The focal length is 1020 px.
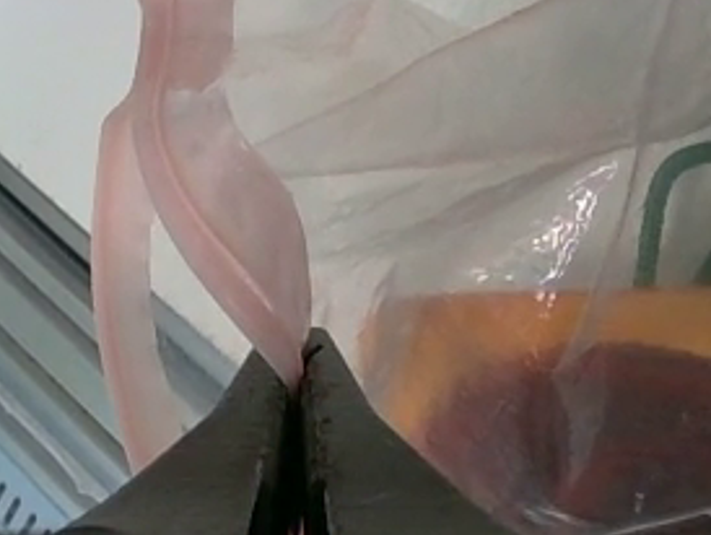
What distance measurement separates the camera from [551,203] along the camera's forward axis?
362mm

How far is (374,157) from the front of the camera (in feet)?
1.175

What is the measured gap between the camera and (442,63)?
360 millimetres

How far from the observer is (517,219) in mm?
362

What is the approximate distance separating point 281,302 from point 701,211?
0.224 meters

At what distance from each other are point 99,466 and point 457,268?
19.7 centimetres

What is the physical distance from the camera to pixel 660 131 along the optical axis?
35.6 cm

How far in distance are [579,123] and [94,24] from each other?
0.208m

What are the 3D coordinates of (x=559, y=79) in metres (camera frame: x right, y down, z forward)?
(0.070, -0.065, 0.356)

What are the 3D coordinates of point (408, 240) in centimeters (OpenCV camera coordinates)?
(1.8, -0.9, 35.6)

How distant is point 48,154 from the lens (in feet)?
1.466

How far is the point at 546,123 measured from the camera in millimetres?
362

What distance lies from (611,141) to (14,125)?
0.861 feet

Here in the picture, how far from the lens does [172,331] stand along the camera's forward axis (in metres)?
0.423

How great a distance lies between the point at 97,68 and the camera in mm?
430

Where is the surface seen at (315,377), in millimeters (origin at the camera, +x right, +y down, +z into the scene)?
(-6, 16, 145)
